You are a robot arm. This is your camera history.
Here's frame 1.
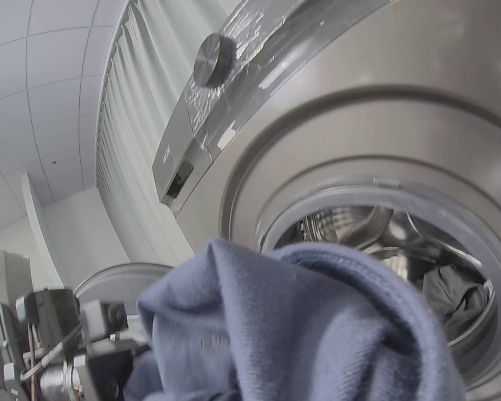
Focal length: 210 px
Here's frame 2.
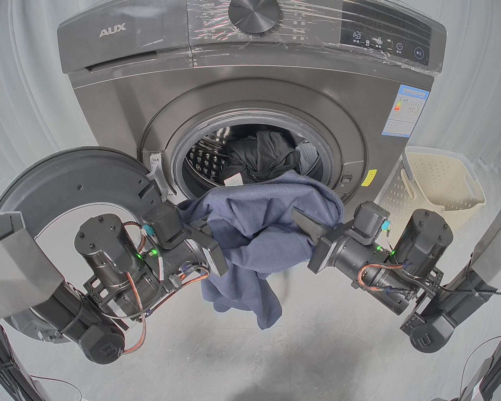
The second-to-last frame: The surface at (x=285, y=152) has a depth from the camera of 204 millimetres.
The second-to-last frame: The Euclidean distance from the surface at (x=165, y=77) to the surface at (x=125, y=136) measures 1025 millimetres.
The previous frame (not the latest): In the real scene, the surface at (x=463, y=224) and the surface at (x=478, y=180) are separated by 34 millimetres, point to point.
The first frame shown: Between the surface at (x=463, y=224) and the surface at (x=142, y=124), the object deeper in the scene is the surface at (x=142, y=124).
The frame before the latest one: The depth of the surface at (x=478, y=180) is 91 millimetres.
